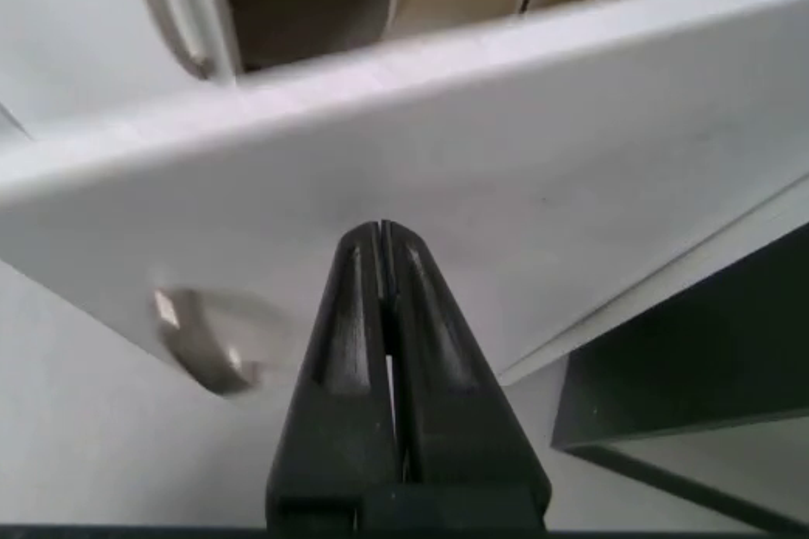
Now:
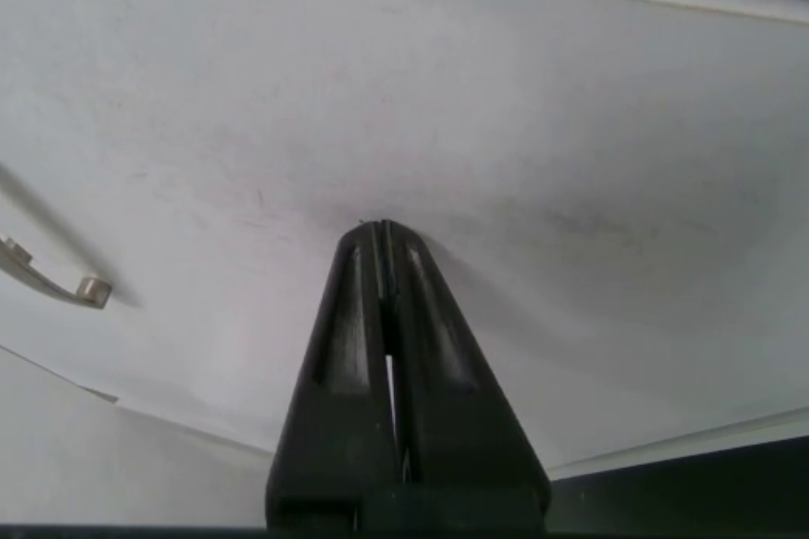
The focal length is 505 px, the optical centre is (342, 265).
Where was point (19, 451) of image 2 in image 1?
[95, 321]
